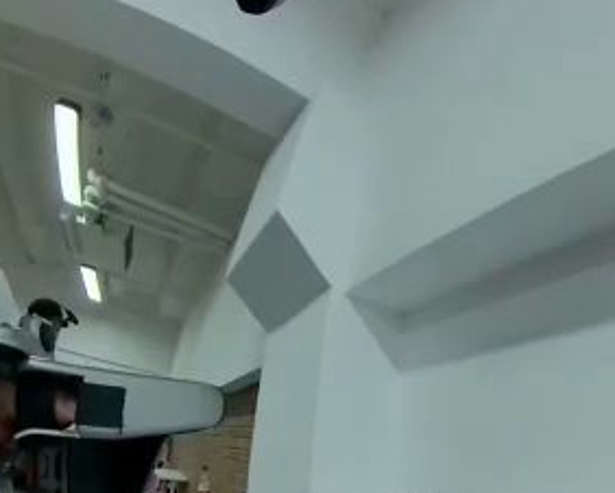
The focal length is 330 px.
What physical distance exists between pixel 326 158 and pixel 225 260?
233.2cm

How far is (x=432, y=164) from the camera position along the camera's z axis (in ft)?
1.925

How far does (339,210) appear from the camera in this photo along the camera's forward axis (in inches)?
31.74

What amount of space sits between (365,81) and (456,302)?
102.3 centimetres

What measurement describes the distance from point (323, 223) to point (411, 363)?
0.363 m

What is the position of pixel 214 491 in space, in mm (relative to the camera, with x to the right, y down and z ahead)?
(-611, 1287, 1564)

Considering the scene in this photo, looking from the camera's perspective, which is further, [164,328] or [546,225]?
[164,328]

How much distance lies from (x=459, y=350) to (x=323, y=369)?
0.849ft

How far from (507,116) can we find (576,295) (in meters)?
0.300

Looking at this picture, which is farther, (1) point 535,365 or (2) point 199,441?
(2) point 199,441

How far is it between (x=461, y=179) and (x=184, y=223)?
275.5 centimetres

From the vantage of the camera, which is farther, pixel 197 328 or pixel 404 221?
pixel 197 328

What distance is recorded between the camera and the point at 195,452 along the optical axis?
242.6cm

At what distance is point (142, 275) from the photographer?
4.479m

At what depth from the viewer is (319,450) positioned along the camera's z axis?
20.28 inches

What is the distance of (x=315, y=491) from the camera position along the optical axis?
473mm

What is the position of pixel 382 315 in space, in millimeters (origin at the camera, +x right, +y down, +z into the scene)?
(163, 150, 717)

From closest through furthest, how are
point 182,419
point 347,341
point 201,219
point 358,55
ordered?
point 182,419
point 347,341
point 358,55
point 201,219

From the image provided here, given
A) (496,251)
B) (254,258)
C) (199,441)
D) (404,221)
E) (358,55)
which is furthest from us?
(199,441)

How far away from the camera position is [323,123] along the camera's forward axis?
93.3 centimetres

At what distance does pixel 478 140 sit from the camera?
49.7 centimetres

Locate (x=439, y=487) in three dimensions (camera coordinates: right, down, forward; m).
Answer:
(0.204, 0.407, 0.428)

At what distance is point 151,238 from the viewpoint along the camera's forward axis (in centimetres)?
374.0
